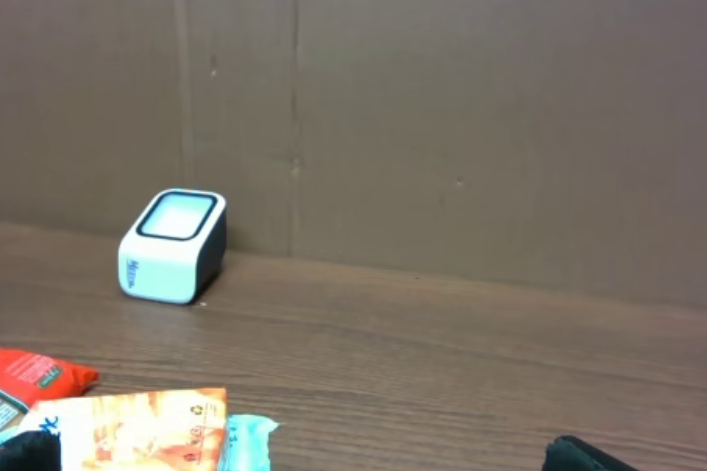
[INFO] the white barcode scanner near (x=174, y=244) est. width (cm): 11.5
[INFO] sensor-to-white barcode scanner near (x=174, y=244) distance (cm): 52.2
